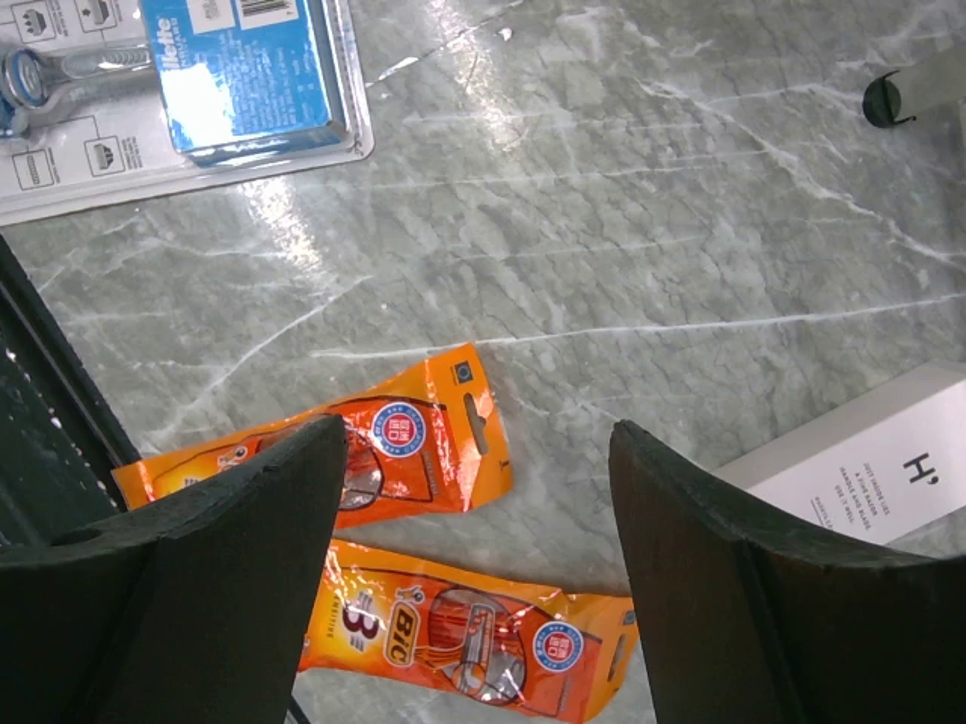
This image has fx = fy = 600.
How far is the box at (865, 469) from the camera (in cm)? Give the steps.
Physical size ≈ 6.3 cm
Opposite edges: (836, 410), (899, 537)
Apparent size = √((899 - 836)² + (537 - 410)²) = 142 px
Distance from the camera = focal length · physical size / apparent size = 600 · 6.3 / 142 = 26.6 cm
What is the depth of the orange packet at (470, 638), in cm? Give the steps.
Physical size ≈ 5.8 cm
Opposite edges: (460, 692), (483, 575)
Apparent size = √((483 - 460)² + (692 - 575)²) = 119 px
Distance from the camera = focal length · physical size / apparent size = 600 · 5.8 / 119 = 29.2 cm
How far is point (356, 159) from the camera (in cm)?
27.5
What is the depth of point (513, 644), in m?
0.294
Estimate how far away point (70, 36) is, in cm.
26.5
